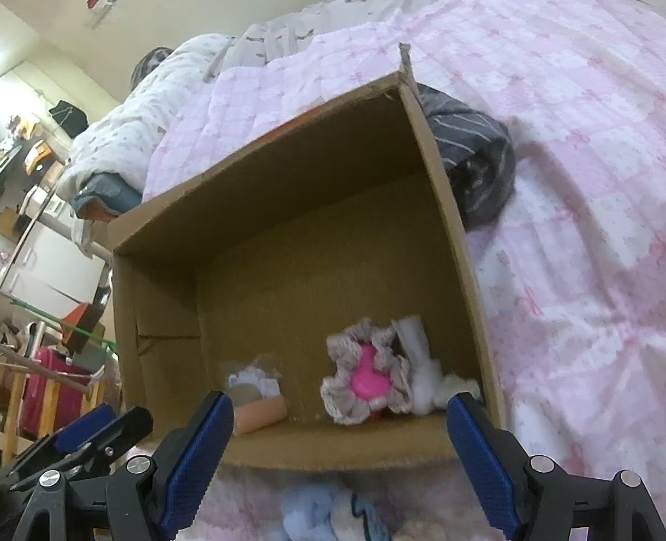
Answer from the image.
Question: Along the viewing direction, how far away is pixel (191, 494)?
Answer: 6.8 cm

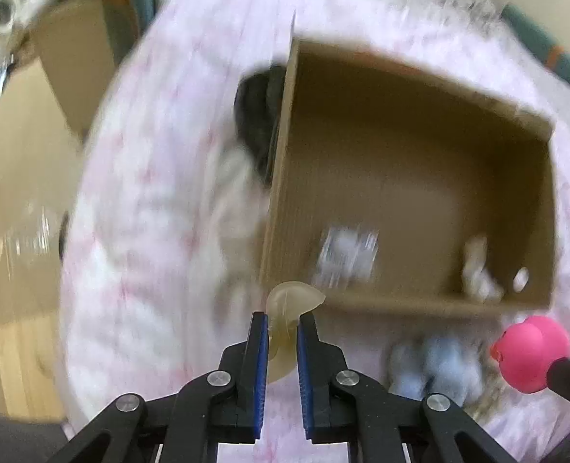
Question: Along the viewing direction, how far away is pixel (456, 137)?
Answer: 27.9 cm

